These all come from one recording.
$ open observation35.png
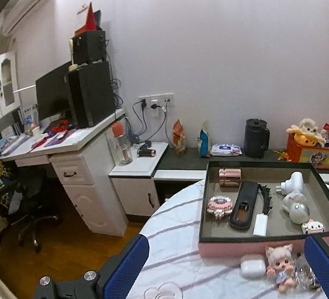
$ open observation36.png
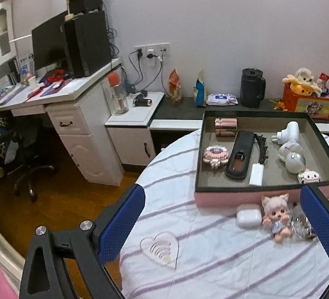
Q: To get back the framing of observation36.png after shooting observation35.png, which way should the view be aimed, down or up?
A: Down
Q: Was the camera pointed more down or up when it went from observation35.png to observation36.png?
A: Down
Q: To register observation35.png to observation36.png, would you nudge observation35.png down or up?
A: Up
